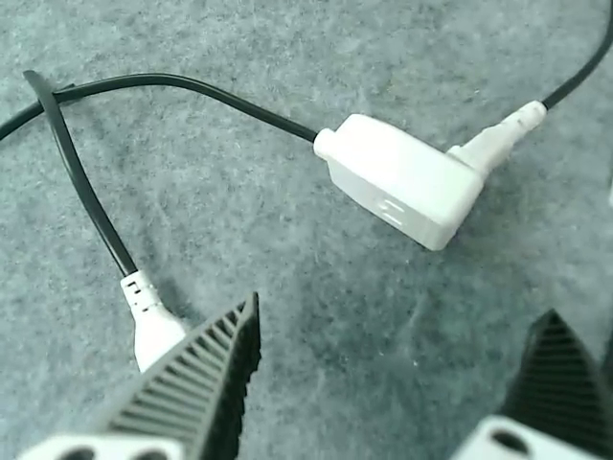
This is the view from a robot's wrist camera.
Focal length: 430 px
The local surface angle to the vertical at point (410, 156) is 87°.
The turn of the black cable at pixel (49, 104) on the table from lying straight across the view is 56°.
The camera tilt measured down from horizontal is 71°.
